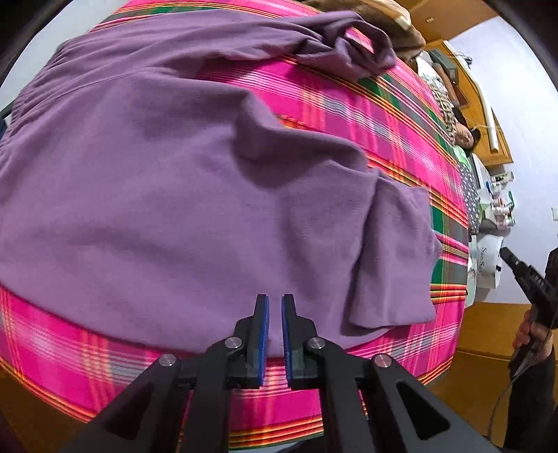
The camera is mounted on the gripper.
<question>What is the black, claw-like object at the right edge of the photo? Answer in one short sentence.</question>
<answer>It looks like another gripper, with a hand beside it.</answer>
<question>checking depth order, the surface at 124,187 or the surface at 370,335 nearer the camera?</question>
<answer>surface at 124,187</answer>
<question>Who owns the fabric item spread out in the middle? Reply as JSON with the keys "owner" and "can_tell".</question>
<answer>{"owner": null, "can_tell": false}</answer>
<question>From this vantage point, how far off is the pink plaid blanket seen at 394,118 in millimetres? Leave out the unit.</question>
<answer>254</answer>
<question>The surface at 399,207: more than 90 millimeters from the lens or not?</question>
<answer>Yes.</answer>
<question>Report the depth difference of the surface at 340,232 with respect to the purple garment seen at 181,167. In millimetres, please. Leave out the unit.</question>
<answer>26</answer>
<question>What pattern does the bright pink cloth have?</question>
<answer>A plaid pattern</answer>
